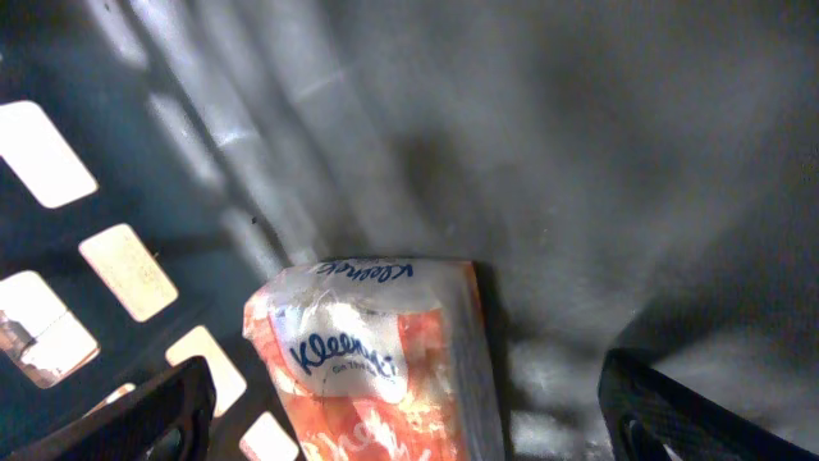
three-part fingertip move to the crinkled plastic packet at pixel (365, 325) - left by 0.3 inches; up by 0.7 inches; back by 0.1 inches
